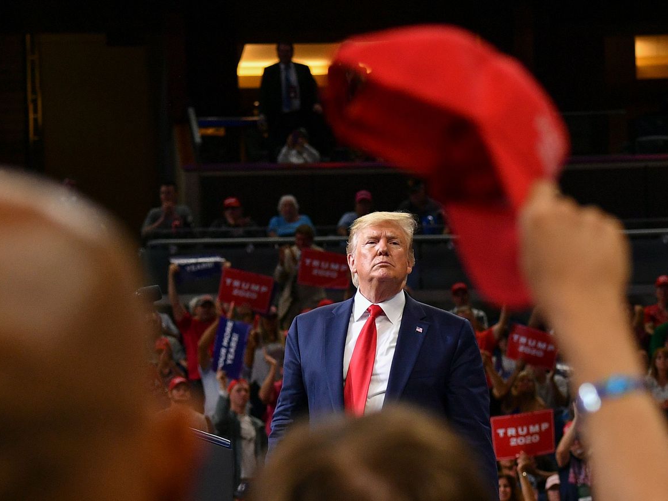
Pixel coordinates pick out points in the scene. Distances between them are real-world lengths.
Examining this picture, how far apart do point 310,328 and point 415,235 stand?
13.8 metres

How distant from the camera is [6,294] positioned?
1.21 meters

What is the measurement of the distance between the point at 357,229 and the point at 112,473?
6.46 m

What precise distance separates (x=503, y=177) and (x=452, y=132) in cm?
20

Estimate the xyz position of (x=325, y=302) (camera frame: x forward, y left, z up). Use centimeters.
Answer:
(1556, 6, -37)

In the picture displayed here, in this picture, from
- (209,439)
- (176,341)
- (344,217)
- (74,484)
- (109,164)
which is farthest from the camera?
(109,164)

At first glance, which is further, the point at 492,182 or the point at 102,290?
the point at 492,182

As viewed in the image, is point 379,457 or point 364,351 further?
point 364,351

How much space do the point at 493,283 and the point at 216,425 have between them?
12.3m

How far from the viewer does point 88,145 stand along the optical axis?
36.5 meters

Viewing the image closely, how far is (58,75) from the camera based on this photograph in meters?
36.1

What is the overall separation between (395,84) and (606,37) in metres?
36.5

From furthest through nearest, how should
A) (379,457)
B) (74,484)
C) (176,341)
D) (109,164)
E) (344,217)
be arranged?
(109,164)
(344,217)
(176,341)
(379,457)
(74,484)

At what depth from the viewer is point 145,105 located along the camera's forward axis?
119 ft

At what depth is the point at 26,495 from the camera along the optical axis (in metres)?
1.23

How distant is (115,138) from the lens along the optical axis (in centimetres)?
3661

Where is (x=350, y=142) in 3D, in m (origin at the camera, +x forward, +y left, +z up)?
(1.94, -0.01, 0.10)

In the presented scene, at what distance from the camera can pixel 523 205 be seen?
1654 mm

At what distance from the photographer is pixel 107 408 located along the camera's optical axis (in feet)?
4.20

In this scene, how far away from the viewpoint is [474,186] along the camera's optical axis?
189 cm

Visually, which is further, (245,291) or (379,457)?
(245,291)

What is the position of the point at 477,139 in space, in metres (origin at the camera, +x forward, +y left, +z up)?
(1.84, -0.12, 0.09)

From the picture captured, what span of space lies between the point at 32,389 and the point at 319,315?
6.15m
